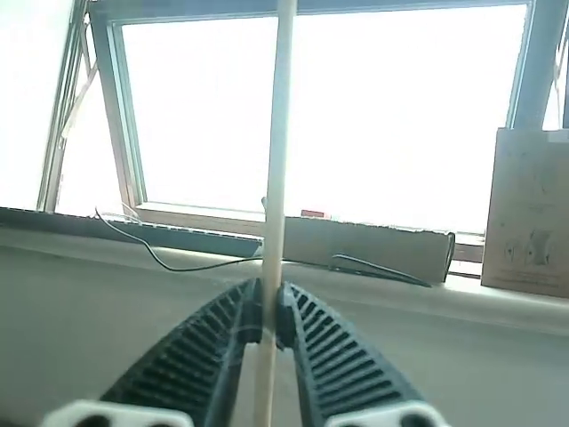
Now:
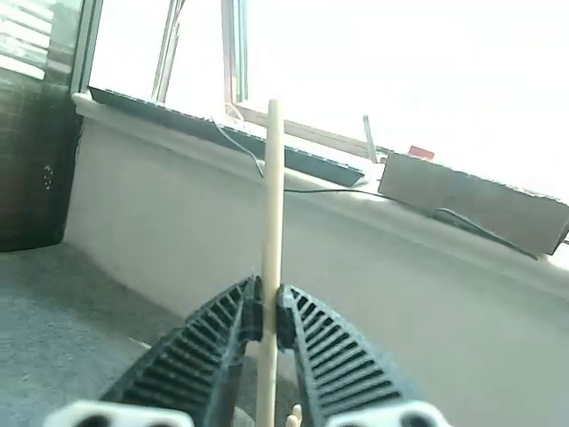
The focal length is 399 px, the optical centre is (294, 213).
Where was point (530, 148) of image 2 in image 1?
[412, 205]
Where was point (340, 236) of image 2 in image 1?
hidden
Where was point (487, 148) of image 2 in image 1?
[378, 211]
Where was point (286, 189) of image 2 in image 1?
[187, 271]
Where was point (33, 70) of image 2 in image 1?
out of view
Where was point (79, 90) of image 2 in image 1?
out of view
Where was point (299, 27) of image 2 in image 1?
[188, 129]
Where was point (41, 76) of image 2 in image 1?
out of view
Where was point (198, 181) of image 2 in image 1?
[91, 285]
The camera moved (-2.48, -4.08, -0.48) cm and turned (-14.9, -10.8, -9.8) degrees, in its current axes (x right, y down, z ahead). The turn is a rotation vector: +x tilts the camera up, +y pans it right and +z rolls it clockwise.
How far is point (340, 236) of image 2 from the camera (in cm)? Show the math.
Same point in image 1: hidden, so can't triangulate
Depth ≈ 48.7 cm
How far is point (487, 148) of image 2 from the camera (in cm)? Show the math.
Same point in image 1: (378, 211)
Lens distortion: small
With the camera's turn undone = (378, 211) rotated by (14.9, 10.8, 9.8) degrees = (473, 124)
Disparity in y = 124 - 148 = -24 px
Pixels from centre = 124 - 213 = -89 px
Depth = (focal length * move down - pixels from centre * move ahead) / disparity = (399 * (-4.08) - (-89) * (-0.48)) / (-24) = (-1627.92 - 42.72) / (-24) = -1670.64 / (-24) = 69.6 cm
